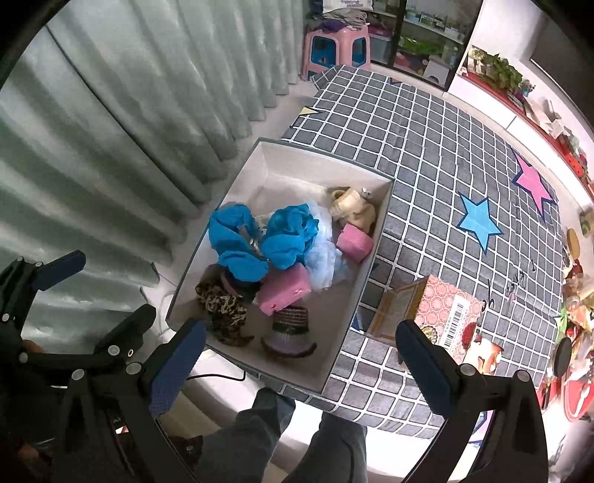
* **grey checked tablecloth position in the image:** <427, 156>
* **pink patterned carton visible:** yes
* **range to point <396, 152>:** 39 cm
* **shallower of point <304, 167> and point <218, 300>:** point <218, 300>
